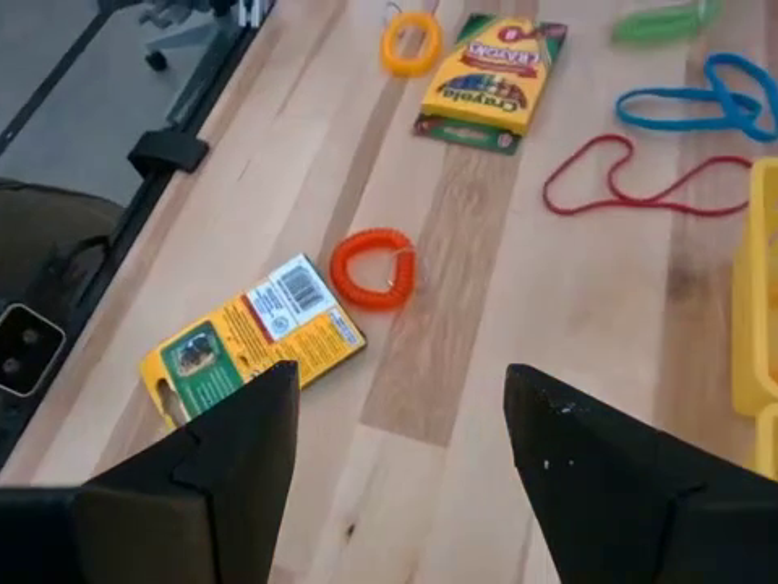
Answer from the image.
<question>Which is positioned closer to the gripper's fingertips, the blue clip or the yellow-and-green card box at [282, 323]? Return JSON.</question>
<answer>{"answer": "yellow-and-green card box"}</answer>
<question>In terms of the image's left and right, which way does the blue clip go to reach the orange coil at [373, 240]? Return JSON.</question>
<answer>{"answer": "left"}</answer>
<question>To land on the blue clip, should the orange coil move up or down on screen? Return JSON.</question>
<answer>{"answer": "up"}</answer>
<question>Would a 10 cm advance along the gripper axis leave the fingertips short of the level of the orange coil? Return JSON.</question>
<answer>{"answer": true}</answer>
